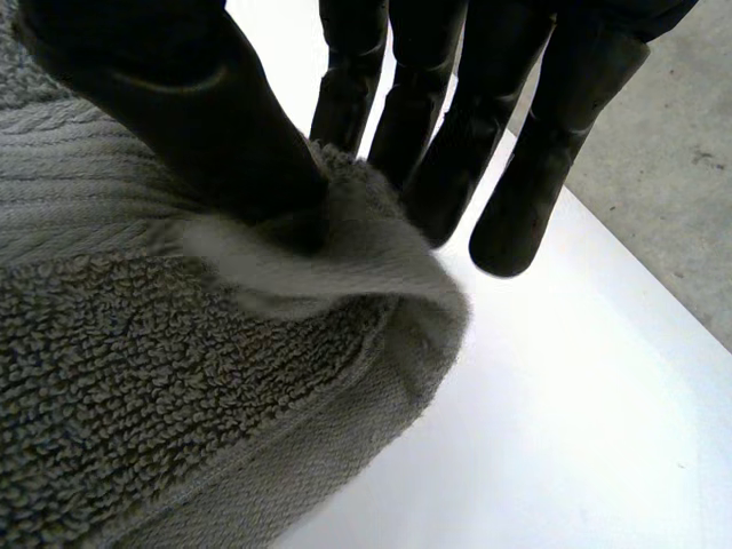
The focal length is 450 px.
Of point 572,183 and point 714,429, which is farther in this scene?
point 572,183

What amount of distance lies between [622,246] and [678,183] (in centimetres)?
7.9

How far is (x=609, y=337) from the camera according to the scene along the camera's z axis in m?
0.29

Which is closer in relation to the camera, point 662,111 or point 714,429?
point 714,429

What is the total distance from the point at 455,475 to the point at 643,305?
1.032 ft

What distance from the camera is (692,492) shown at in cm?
23.1

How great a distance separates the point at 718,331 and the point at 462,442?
448mm

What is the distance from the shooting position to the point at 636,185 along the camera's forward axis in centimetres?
46.3

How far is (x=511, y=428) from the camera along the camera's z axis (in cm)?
18.0

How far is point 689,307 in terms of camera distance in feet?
1.54

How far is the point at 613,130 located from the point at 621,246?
4.74 inches

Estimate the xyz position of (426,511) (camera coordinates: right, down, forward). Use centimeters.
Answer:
(1.9, 7.3, 13.6)

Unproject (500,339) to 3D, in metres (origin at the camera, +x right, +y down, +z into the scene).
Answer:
(0.066, 0.033, 0.215)

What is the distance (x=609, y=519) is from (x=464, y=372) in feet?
0.27

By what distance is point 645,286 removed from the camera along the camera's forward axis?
1.410 feet

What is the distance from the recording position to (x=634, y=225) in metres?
0.48

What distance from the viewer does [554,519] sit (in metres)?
0.16

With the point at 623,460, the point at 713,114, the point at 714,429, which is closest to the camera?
the point at 623,460

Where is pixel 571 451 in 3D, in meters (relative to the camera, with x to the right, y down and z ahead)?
(0.090, 0.078, 0.193)

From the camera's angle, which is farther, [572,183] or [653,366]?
[572,183]

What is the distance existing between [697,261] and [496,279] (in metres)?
0.33

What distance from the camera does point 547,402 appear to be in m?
0.20

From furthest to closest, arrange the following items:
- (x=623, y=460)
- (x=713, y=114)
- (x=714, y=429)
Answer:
1. (x=713, y=114)
2. (x=714, y=429)
3. (x=623, y=460)
